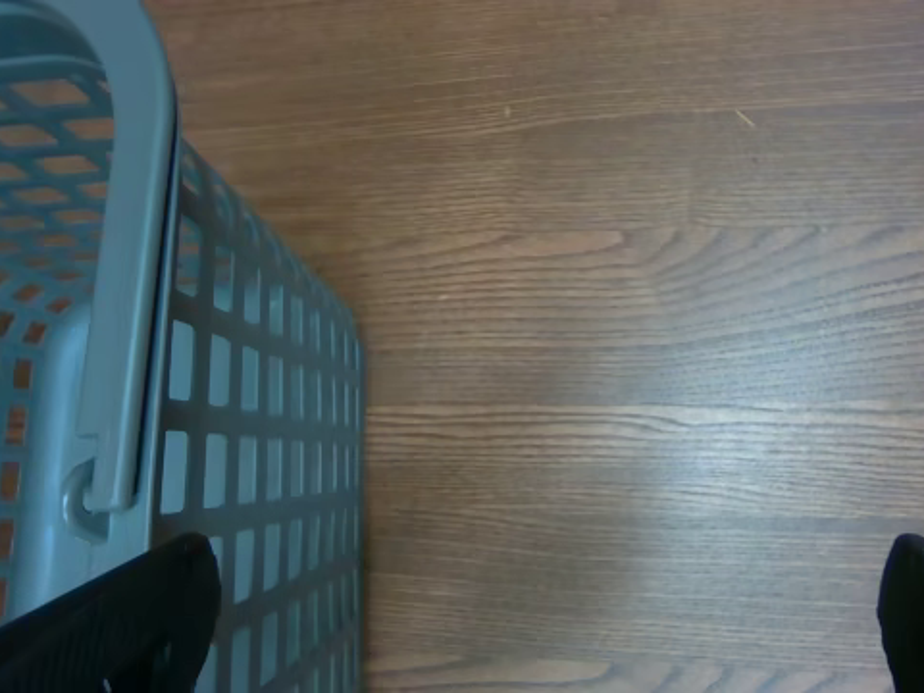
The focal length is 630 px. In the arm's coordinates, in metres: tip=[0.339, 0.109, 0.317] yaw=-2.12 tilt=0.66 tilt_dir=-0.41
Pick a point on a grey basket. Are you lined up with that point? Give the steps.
Grey basket: pixel (141, 349)
Going straight down, the gripper lands at: (591, 499)
Error right in the image ≈ -0.106 m
Error up in the image ≈ 0.044 m
Image right, in the arm's axes = (cos(yaw), sin(yaw)) = (cos(-2.12), sin(-2.12)) = (-0.522, -0.853)
Image up, in the arm's axes = (-sin(yaw), cos(yaw)) = (0.853, -0.522)
Move = error right * image right + error up * image up = -0.106 * (-0.522, -0.853) + 0.044 * (0.853, -0.522) = (0.093, 0.067) m
Goal = tip + move = (0.339, 0.109) + (0.093, 0.067) = (0.432, 0.176) m
Distance to move = sqrt(0.093^2 + 0.067^2) = 0.115 m
Lined up (within 0.02 m)? 0.115 >= 0.02, so no
